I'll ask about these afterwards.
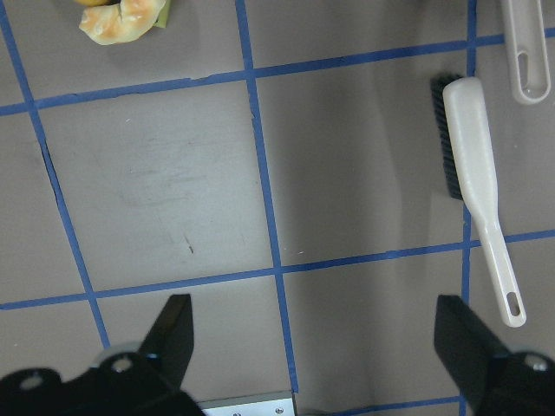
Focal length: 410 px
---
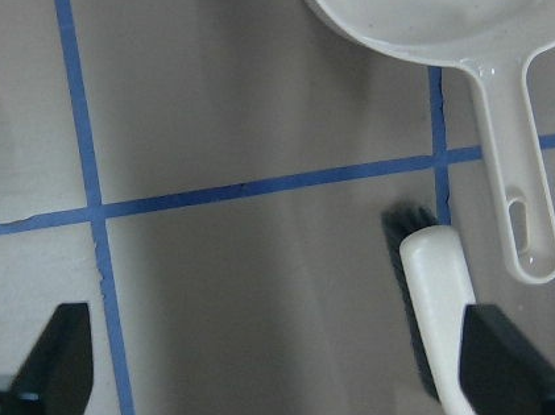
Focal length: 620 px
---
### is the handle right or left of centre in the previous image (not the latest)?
right

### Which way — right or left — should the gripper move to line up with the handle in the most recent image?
right

